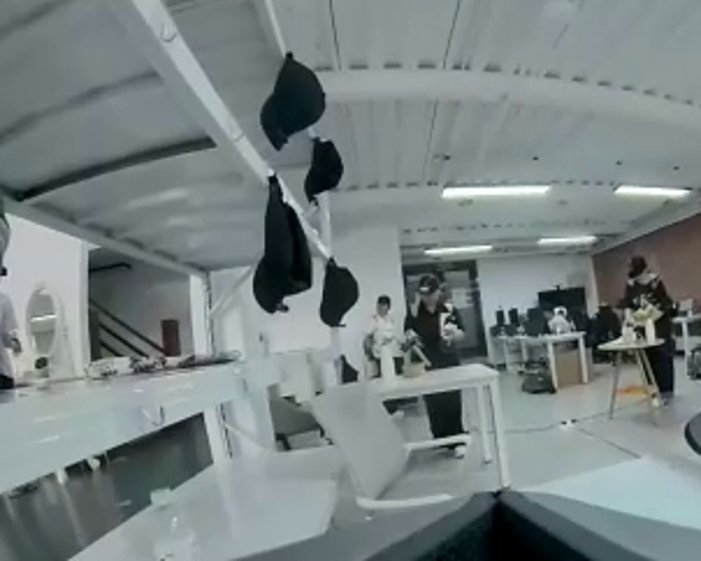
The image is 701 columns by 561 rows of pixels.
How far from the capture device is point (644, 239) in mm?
3976

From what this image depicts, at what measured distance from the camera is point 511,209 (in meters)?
4.47

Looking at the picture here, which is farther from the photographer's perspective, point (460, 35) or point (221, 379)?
point (460, 35)

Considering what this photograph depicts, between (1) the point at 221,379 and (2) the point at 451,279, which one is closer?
(1) the point at 221,379

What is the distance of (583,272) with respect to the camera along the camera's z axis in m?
4.22

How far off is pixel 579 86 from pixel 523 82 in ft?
1.60

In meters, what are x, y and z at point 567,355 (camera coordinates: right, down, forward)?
(2.864, 1.023, 4.007)

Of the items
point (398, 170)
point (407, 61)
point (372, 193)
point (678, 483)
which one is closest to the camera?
point (678, 483)

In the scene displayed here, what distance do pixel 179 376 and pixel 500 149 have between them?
3.76m

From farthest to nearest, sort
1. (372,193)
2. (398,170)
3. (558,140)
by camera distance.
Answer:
(372,193)
(398,170)
(558,140)

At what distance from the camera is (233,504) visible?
96.7cm

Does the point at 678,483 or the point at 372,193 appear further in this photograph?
the point at 372,193

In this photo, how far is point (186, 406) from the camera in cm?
40.6

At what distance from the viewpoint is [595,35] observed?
68.25 inches

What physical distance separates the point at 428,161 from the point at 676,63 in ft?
8.49

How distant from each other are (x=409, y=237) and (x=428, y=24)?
311.4 cm

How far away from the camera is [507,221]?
458.8 centimetres

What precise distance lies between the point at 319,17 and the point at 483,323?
12.811ft

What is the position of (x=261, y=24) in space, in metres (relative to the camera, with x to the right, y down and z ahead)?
(-0.270, -0.646, 0.853)

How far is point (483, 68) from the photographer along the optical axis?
230.0 centimetres

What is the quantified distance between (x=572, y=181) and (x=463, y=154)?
5.466ft

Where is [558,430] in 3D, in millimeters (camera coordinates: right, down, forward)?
(1776, 1367, 2560)

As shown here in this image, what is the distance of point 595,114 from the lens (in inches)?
99.84
